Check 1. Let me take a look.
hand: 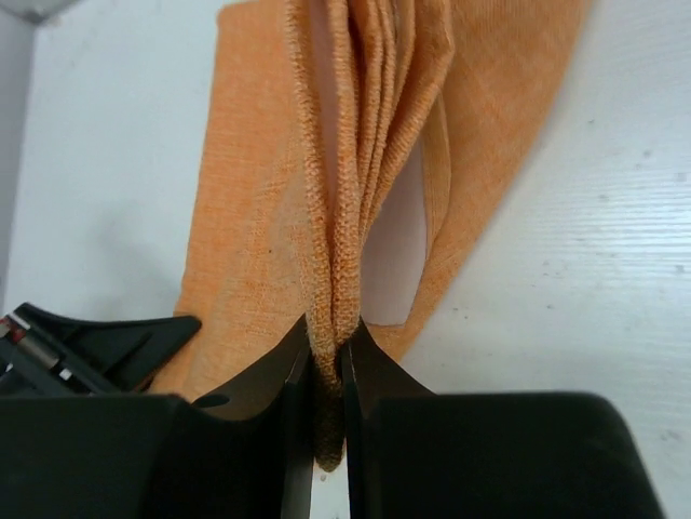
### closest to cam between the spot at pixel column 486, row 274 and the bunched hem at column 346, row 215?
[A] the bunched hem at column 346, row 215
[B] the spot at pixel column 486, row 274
[A] the bunched hem at column 346, row 215

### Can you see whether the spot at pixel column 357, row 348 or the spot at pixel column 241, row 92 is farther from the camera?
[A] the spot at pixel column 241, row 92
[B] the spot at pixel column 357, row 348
[A] the spot at pixel column 241, row 92

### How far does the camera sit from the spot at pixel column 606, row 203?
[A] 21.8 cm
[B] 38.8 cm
[A] 21.8 cm

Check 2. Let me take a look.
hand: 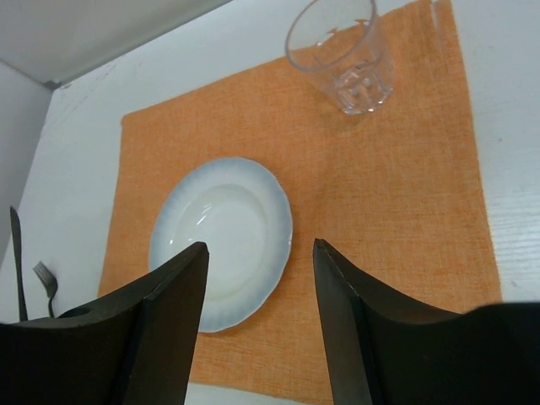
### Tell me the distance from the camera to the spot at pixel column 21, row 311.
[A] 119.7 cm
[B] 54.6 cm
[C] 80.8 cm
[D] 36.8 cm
[B] 54.6 cm

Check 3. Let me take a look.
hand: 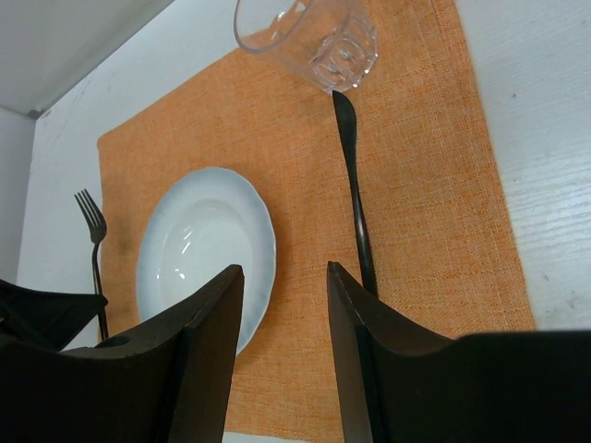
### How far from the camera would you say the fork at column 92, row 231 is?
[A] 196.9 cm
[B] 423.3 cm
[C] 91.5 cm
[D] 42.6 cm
[D] 42.6 cm

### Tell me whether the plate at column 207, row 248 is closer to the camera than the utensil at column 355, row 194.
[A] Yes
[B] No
[B] No

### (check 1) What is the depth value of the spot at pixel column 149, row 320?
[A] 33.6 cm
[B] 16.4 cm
[A] 33.6 cm

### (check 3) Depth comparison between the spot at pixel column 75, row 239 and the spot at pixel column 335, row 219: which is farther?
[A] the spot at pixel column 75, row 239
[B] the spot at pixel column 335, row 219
[A] the spot at pixel column 75, row 239

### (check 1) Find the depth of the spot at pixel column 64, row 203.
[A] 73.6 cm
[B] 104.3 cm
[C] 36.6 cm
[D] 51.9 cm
[D] 51.9 cm

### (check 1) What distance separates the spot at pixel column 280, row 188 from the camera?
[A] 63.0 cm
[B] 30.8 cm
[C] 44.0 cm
[B] 30.8 cm

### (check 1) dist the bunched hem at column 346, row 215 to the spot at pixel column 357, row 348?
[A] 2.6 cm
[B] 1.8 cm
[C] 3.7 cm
[C] 3.7 cm

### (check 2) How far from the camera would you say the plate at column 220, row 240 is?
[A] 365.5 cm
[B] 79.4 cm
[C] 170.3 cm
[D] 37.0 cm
[D] 37.0 cm

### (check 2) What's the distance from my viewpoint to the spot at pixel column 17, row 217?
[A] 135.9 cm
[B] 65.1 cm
[B] 65.1 cm

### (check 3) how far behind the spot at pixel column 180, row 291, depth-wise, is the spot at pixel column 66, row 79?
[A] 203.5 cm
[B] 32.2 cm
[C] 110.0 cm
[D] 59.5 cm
[B] 32.2 cm

